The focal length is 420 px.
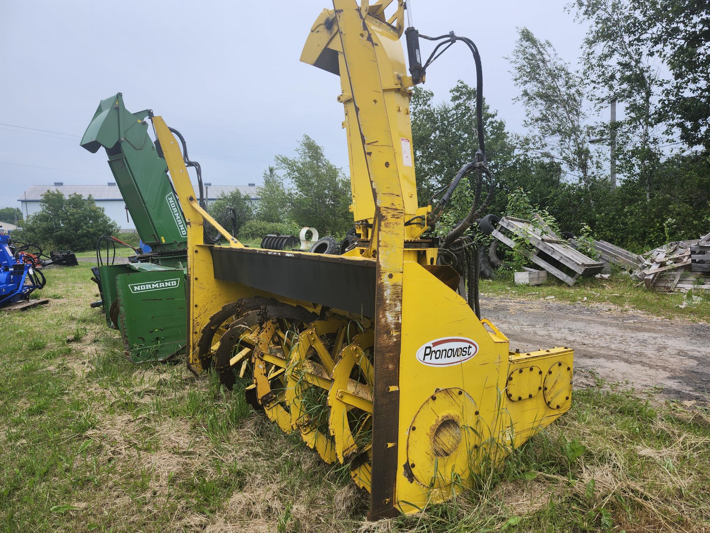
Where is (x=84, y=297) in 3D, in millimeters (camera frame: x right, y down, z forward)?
(-5965, 685, 9336)

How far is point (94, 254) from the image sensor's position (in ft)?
83.7

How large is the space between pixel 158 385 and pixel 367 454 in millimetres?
2369

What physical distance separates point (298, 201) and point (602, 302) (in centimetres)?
2362

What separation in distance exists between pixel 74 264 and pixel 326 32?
18742 mm

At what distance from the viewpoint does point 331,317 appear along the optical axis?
9.13 feet

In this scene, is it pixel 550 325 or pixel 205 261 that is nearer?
pixel 205 261

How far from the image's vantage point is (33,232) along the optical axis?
1036 inches

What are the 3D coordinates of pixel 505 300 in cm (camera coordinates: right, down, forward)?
(274, 61, 769)

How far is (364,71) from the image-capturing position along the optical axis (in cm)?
173

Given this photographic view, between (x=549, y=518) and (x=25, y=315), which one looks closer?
(x=549, y=518)

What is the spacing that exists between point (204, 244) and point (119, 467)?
180cm

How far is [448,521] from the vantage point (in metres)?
1.73

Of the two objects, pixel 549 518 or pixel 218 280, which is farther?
pixel 218 280

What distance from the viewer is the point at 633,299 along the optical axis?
701 cm

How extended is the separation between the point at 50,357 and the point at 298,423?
371 cm

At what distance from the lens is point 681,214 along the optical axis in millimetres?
10727

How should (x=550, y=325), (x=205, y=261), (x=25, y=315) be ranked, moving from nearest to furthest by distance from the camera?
(x=205, y=261), (x=550, y=325), (x=25, y=315)

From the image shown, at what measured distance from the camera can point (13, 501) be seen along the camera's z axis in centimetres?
211

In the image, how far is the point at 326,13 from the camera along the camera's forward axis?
359 cm

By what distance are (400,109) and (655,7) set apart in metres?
12.6

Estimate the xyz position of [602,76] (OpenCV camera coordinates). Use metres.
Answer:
(8.00, -6.14, 13.69)

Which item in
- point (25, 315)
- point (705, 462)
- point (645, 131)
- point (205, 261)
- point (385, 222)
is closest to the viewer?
point (385, 222)
